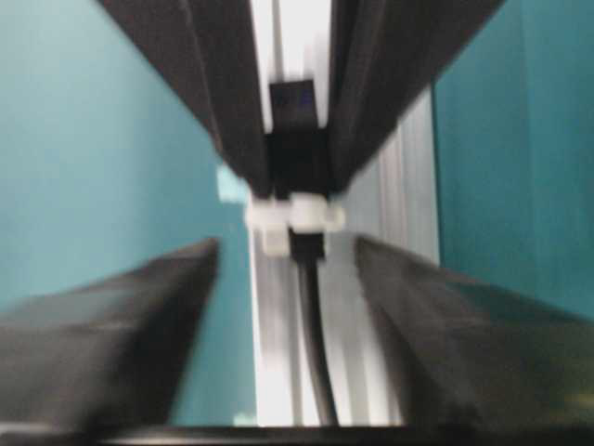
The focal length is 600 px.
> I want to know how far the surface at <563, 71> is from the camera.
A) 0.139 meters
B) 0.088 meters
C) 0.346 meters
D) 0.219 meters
D) 0.219 meters
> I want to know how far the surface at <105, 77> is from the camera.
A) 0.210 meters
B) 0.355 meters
A) 0.210 meters
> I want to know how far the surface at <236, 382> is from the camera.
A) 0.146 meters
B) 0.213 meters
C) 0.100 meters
B) 0.213 meters
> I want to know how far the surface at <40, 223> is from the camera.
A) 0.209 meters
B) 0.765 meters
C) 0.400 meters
A) 0.209 meters
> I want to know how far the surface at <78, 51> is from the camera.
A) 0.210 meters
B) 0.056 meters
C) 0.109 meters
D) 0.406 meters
A) 0.210 meters
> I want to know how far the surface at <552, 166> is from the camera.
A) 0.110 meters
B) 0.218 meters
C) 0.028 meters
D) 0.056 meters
B) 0.218 meters
